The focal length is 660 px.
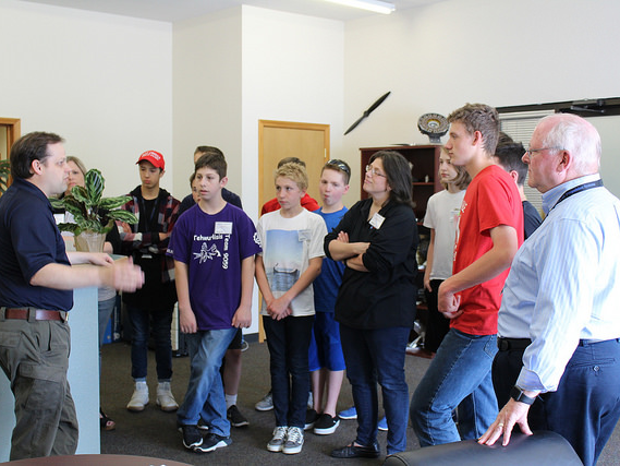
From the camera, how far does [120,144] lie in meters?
6.64

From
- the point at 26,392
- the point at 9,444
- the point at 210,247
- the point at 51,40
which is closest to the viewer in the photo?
the point at 26,392

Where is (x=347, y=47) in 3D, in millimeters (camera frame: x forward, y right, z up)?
(6926, 392, 1957)

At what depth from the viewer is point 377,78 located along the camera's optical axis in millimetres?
6650

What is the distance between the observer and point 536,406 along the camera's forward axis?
1.81 metres

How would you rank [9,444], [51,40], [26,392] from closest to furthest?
[26,392], [9,444], [51,40]

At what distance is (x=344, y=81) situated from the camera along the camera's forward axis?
6962 mm

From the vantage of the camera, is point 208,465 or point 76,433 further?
point 208,465

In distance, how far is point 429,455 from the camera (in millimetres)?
1359

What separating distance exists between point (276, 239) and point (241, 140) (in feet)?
9.21

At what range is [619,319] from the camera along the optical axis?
175 cm

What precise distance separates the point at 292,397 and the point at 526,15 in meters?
3.89

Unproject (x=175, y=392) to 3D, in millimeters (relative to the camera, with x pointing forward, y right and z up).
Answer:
(4587, -935, -1110)

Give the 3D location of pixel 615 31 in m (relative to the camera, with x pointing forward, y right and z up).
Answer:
(5.05, 2.36, 1.56)

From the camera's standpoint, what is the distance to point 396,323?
3112mm

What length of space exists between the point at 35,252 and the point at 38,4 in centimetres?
461

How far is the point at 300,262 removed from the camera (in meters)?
3.59

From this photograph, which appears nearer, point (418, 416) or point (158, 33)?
point (418, 416)

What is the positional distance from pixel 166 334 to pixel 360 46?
394 centimetres

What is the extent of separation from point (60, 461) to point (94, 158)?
532cm

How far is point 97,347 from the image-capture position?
3031 mm

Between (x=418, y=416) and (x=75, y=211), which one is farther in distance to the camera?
(x=75, y=211)

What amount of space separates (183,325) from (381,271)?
3.52ft
